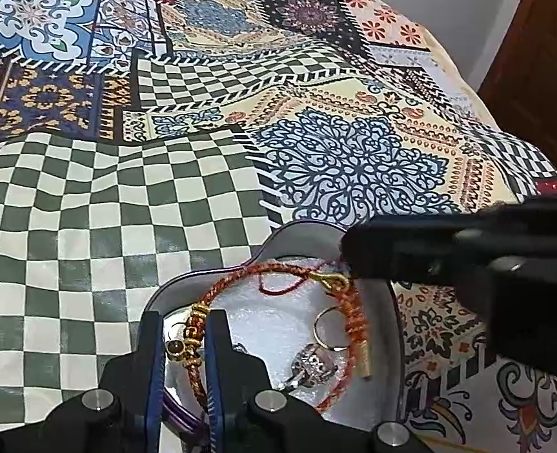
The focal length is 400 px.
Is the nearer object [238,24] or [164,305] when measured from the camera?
[164,305]

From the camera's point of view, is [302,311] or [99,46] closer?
[302,311]

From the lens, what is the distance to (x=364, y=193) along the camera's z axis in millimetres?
225

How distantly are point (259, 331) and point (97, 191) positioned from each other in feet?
0.366

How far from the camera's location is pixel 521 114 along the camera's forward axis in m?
1.672

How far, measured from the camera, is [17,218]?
0.156 m

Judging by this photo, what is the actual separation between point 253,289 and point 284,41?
0.370m

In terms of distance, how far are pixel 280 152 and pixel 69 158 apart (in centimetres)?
12.2

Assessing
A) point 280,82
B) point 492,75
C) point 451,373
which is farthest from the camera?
point 492,75

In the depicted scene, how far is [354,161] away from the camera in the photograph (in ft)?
0.776

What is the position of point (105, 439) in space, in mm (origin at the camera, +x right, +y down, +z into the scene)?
(-32, 43, 65)

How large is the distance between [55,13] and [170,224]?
0.302 metres

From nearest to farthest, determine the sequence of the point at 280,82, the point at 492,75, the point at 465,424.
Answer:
the point at 465,424 → the point at 280,82 → the point at 492,75

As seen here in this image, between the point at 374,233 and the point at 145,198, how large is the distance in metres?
0.119

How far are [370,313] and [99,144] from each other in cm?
18.8

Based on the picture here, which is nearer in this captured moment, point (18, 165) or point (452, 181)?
point (18, 165)

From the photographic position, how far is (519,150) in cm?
34.0

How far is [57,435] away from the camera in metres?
0.059

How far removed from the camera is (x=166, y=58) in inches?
14.43

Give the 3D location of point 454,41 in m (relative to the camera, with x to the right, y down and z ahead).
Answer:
(0.967, -0.925, 1.766)

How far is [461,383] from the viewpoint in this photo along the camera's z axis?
0.152 metres

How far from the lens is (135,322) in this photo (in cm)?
15.8

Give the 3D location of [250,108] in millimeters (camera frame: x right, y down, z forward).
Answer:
(-18, -85, 280)
